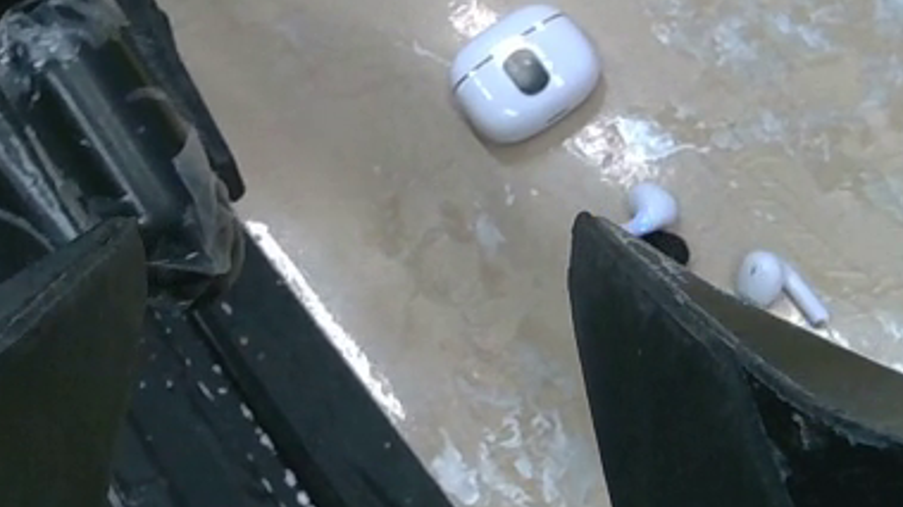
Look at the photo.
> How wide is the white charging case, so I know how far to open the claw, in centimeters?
~5.2 cm
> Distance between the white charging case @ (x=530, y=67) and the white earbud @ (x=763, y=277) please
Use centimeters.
~10.8 cm
